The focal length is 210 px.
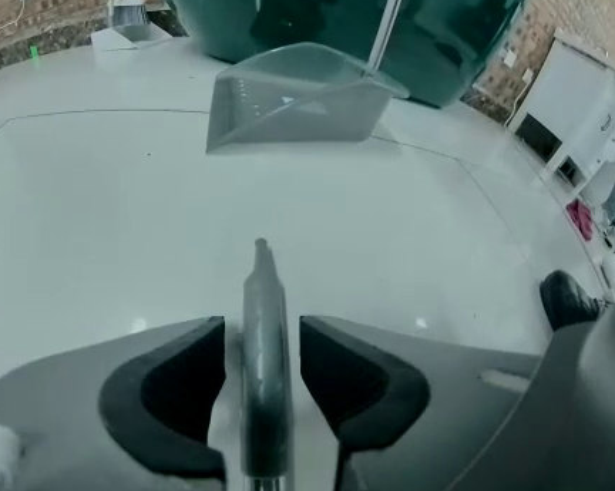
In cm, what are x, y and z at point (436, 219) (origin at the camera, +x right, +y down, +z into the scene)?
(14.0, -2.4, 22.4)

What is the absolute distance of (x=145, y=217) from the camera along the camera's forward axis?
0.130 meters

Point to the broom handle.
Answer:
[264,318]

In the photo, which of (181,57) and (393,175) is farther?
(181,57)

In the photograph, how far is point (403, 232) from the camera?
0.198 metres

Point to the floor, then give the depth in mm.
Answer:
(84,212), 111 mm

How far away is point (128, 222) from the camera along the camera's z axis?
12.3cm

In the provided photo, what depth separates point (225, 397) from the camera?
0.373 ft

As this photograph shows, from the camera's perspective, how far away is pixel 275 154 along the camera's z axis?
0.679 ft

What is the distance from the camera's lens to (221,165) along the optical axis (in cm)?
17.7

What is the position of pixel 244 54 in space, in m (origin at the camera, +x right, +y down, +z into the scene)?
(-0.111, -0.385, 0.320)

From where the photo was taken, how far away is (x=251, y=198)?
0.168 m

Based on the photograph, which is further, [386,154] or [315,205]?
[386,154]

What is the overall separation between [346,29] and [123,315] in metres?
0.520

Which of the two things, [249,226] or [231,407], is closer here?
[231,407]

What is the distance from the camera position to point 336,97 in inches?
8.06

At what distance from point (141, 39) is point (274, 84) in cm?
67.5

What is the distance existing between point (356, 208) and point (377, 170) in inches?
3.11

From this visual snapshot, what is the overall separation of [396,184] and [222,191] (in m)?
0.187
